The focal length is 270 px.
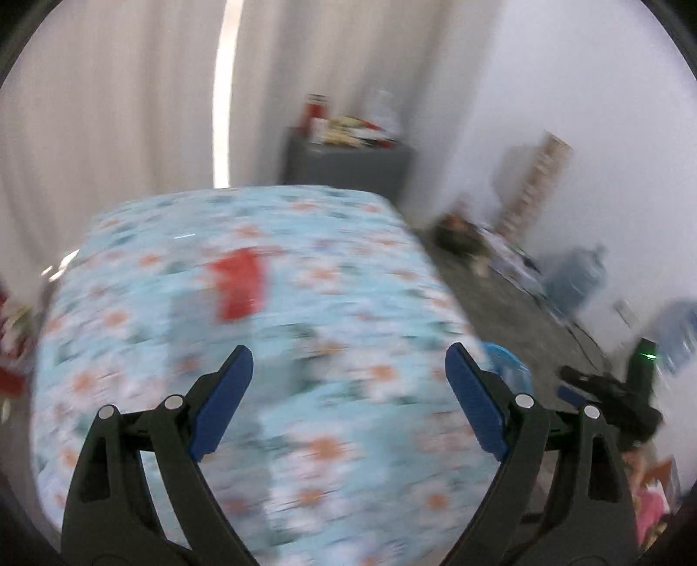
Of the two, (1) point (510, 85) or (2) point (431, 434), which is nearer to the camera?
(2) point (431, 434)

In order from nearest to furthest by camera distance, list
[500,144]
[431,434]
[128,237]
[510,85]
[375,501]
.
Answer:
[375,501]
[431,434]
[128,237]
[510,85]
[500,144]

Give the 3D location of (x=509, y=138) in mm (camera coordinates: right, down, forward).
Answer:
(941, -822, 1228)

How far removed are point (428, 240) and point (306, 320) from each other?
118.3 centimetres

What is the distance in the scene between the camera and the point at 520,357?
94.4 centimetres

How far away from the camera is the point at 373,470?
20.1 centimetres

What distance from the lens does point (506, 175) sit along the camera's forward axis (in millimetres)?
1423

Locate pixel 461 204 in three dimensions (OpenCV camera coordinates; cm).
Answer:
(64.5, -41.8, 142.1)

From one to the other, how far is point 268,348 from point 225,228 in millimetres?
219

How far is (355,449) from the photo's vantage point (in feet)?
0.696

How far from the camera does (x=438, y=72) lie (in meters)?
1.021

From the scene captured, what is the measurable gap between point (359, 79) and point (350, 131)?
0.355 metres

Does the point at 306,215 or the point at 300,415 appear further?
the point at 306,215

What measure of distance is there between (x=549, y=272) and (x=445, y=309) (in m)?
1.447

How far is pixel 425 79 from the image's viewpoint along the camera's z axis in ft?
3.641

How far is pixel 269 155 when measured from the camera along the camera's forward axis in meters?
1.053

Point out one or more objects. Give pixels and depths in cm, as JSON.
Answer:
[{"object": "flowered tablecloth", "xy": [305, 392], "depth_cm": 24.2}, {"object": "red wrapper", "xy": [240, 285], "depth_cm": 29.3}, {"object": "grey cabinet", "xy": [349, 161], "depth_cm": 100.0}]

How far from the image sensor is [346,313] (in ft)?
1.049
